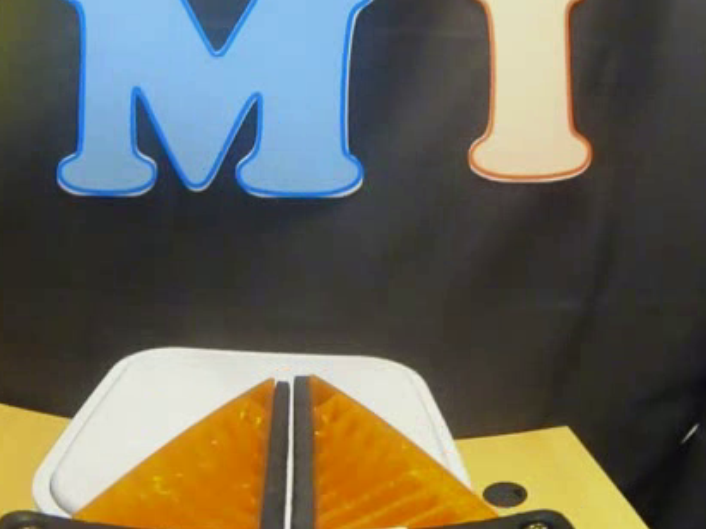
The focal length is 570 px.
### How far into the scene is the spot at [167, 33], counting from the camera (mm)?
481 mm

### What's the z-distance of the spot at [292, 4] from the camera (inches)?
19 in

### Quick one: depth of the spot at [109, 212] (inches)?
21 in

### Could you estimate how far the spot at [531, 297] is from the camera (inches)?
26 in

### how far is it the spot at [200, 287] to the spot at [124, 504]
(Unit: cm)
51 cm

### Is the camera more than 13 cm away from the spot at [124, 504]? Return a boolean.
false

